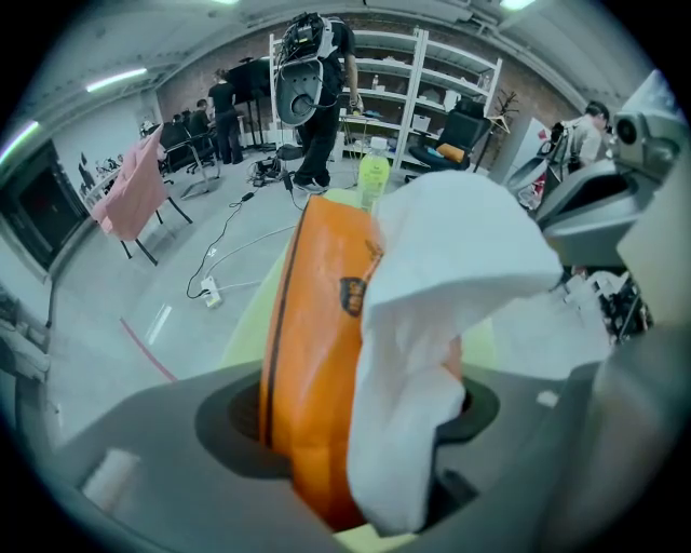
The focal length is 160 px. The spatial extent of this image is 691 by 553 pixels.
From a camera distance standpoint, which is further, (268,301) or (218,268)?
(218,268)

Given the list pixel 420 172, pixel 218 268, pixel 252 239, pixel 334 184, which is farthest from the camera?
pixel 420 172

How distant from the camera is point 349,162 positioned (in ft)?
6.653

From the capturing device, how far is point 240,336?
23.2cm

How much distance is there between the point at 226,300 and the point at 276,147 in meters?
2.821

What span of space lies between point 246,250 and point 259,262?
166mm

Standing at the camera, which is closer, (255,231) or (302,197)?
(255,231)

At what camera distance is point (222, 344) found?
0.583m

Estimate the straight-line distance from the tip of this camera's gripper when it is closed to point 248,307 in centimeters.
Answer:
24.8

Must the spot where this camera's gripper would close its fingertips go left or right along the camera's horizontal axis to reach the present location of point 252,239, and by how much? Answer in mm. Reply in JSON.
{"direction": "left", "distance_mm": 666}

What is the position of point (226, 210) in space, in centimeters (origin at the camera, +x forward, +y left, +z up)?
(116.8, 109.9, 58.7)

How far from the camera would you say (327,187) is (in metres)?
1.459

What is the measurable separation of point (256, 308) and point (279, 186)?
5.336ft

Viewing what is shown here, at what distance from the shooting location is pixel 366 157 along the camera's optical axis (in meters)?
0.282

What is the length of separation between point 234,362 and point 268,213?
123.0 cm

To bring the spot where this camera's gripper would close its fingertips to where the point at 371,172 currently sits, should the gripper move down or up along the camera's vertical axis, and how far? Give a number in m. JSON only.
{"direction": "up", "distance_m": 0.260}

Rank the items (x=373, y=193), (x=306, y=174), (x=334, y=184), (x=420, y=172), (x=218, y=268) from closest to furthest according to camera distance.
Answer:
(x=373, y=193)
(x=218, y=268)
(x=306, y=174)
(x=334, y=184)
(x=420, y=172)

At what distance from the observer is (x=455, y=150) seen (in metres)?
1.230

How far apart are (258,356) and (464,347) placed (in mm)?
361

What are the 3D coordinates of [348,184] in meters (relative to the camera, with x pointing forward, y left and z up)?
(1.560, 0.031, 0.964)

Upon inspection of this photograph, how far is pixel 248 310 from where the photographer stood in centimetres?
26.1

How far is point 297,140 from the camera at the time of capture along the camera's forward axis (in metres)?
2.127

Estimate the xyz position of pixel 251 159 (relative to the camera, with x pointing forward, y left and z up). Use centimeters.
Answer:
(208.0, 164.3, 193.1)

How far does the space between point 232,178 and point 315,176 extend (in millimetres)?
1237

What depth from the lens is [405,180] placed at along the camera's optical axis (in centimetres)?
178.5

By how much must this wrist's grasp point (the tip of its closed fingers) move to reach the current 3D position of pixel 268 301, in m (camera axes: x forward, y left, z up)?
(0.165, 0.158, 0.008)

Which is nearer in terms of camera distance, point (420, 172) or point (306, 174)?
point (306, 174)
